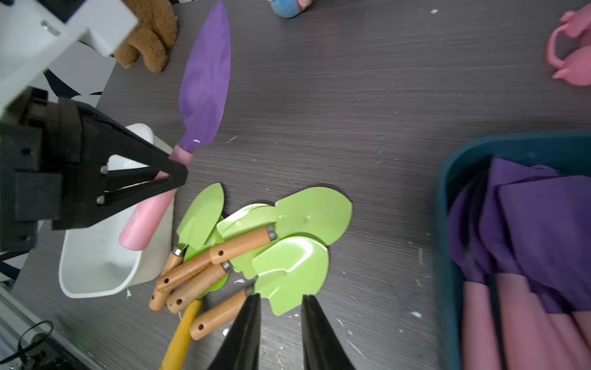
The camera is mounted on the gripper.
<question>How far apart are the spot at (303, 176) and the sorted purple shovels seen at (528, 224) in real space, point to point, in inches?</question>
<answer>About 8.8 in</answer>
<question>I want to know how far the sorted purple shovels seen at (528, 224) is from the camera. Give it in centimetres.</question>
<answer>About 18.2 cm</answer>
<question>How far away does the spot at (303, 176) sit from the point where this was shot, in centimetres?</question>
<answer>About 29.6 cm</answer>
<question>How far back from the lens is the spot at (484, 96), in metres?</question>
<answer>About 0.249 m</answer>
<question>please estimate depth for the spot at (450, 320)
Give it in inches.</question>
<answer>About 6.1 in</answer>
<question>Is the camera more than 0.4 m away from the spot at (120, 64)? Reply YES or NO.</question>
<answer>YES</answer>
